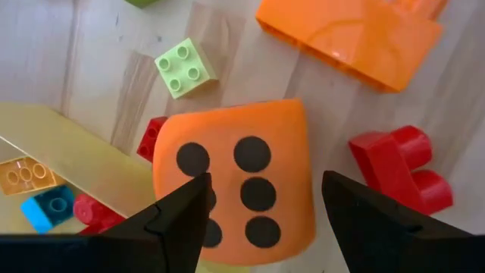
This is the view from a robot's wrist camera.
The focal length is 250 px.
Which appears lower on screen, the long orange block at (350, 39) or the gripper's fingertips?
The gripper's fingertips
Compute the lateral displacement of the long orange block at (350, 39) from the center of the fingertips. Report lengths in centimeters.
Right by 4.9 centimeters
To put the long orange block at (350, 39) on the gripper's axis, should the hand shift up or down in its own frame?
Up
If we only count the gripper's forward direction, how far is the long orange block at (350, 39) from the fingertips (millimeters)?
~50 millimeters
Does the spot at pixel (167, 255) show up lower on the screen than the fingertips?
Yes
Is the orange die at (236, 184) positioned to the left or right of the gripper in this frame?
Left
